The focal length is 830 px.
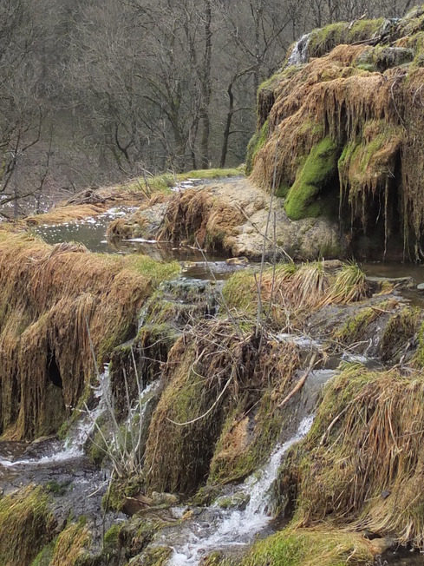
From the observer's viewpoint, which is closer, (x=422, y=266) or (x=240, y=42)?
(x=422, y=266)

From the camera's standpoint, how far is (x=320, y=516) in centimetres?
468

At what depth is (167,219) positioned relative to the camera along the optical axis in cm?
996

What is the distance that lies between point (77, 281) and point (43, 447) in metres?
1.40

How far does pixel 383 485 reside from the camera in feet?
15.1

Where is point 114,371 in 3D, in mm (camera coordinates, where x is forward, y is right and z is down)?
(6798, -746, 663)

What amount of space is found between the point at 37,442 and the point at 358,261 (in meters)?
3.53

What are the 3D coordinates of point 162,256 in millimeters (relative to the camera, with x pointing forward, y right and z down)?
(9335, -537, -314)

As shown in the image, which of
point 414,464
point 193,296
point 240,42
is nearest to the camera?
point 414,464

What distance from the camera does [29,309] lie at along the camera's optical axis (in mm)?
8098

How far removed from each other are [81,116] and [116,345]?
24.8 m

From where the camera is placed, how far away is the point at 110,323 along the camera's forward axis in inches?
280

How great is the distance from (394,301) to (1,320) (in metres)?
3.96

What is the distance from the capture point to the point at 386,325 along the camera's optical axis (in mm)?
5715

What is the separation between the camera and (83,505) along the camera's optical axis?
19.3 feet

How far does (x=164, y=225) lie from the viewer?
32.9 ft

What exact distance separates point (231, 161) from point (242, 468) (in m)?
21.1

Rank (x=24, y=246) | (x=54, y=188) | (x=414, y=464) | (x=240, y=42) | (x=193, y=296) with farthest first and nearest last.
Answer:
(x=54, y=188) > (x=240, y=42) > (x=24, y=246) > (x=193, y=296) > (x=414, y=464)

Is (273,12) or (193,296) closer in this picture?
(193,296)

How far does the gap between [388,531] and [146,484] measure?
6.25 ft

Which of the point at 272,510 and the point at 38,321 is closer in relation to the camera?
the point at 272,510

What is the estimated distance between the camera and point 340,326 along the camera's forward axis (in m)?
5.96

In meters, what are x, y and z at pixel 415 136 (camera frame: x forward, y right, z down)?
(8.03, 2.02, -1.44)
